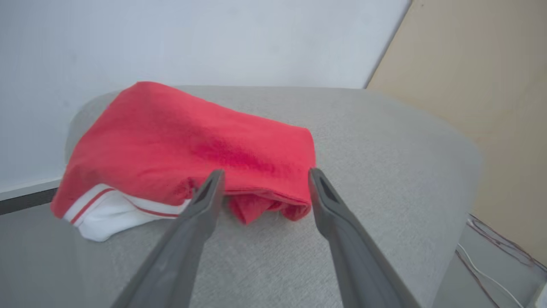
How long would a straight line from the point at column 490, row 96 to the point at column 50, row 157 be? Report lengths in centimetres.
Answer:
122.8 cm
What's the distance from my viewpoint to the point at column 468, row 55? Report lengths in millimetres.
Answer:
666 mm
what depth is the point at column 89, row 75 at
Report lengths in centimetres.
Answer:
39.9 cm
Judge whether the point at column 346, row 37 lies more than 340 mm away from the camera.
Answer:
Yes
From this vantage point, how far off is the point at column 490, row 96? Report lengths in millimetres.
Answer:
646 mm
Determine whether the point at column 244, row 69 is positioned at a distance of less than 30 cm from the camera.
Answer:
No
